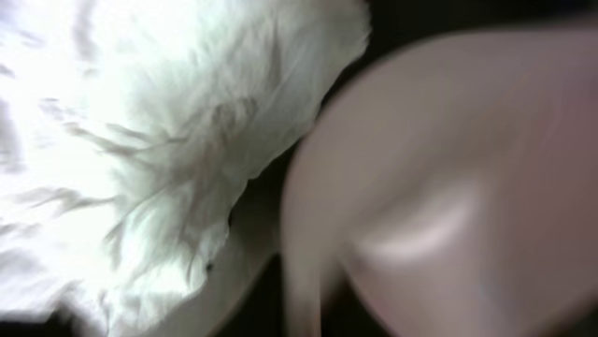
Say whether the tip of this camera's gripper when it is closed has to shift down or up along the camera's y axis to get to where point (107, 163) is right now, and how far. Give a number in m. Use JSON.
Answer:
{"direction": "up", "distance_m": 0.036}

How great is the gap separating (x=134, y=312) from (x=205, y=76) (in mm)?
93

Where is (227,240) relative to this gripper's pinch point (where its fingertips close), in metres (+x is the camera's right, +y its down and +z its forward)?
(-0.028, -0.005, 0.028)

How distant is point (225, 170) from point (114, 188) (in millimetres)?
32

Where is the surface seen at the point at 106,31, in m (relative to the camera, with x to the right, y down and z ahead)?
(-0.040, -0.028, 0.063)

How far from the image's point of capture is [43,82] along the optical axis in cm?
6.6

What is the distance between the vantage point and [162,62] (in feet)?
0.229

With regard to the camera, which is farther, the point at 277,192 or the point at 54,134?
the point at 277,192

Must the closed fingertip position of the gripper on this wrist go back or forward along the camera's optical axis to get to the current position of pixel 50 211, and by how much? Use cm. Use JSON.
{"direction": "back", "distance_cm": 1.8}

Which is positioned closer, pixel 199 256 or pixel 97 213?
pixel 97 213

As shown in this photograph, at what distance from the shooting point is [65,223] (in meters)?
0.078

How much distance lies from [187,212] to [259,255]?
0.151 ft

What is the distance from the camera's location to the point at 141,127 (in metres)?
0.072

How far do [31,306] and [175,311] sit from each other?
4.7cm

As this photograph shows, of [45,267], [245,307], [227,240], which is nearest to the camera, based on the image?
[245,307]

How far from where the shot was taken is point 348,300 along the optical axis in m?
0.064

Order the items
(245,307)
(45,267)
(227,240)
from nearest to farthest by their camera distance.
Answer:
(245,307) → (45,267) → (227,240)

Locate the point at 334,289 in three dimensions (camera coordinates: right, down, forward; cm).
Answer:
(0.9, 2.8, 6.9)

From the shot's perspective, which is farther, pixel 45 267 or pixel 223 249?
pixel 223 249

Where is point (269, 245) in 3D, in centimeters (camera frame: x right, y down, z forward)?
(-1.1, 3.3, 12.7)

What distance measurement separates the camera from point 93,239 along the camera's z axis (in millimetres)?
80

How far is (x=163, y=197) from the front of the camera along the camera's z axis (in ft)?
0.267

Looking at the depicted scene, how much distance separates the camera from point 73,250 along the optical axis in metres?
0.082

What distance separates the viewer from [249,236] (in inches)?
4.89

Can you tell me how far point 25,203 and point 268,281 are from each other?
6.5 centimetres

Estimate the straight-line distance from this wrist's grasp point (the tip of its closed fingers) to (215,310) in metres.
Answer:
0.054

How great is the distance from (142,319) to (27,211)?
0.062 metres
